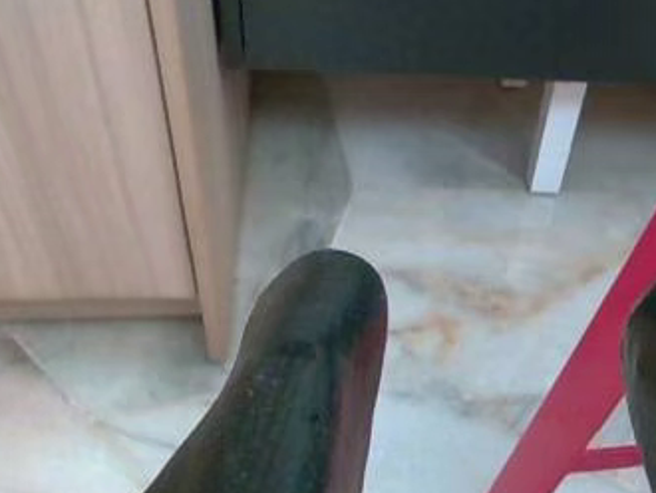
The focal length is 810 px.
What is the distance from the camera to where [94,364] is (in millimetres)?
792

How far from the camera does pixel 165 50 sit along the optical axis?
0.56 meters

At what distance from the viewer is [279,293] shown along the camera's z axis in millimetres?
97

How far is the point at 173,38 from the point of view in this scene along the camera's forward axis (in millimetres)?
552

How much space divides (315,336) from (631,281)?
1.045 feet

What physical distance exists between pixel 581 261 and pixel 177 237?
0.47 meters

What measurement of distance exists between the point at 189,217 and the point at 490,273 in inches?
14.57

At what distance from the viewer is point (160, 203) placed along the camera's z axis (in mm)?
648

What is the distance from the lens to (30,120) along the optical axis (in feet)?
1.95

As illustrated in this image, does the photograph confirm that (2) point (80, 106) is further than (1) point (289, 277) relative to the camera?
Yes

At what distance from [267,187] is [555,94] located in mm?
353

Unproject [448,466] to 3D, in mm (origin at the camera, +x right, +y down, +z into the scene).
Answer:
(107, 196, 710)

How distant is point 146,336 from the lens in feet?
2.68

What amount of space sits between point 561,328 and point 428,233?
0.20 metres

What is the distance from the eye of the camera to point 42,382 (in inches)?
30.67

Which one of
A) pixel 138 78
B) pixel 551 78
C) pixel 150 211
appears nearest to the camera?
pixel 138 78

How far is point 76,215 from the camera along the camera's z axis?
0.66 m

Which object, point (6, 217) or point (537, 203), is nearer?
point (6, 217)

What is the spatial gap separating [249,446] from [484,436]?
70.4 centimetres

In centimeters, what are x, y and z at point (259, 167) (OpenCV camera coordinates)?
(-8.1, -9.4, 101.7)

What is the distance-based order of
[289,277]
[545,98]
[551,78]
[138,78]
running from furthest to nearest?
[545,98] > [551,78] > [138,78] > [289,277]

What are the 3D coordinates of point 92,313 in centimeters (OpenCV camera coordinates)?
(-20.6, 6.0, 75.4)

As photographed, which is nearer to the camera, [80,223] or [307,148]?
[80,223]
